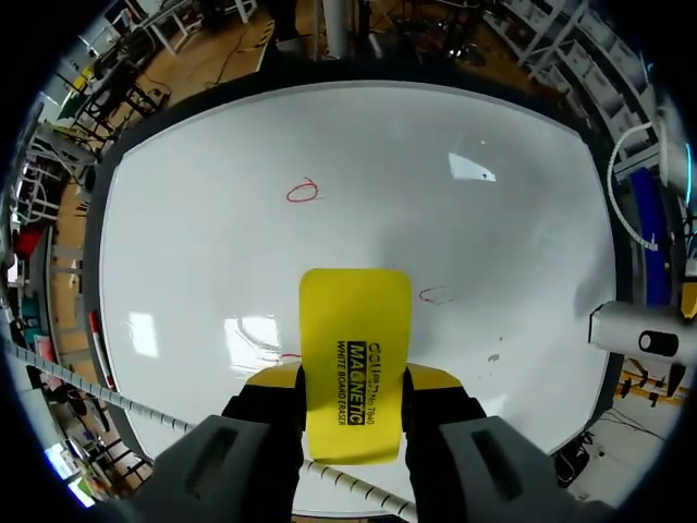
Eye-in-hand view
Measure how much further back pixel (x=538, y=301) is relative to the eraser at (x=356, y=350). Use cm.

11.0

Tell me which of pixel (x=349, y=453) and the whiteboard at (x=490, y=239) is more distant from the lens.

whiteboard at (x=490, y=239)

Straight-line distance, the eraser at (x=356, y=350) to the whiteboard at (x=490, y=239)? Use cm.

18.8

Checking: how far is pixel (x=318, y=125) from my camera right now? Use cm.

21.0

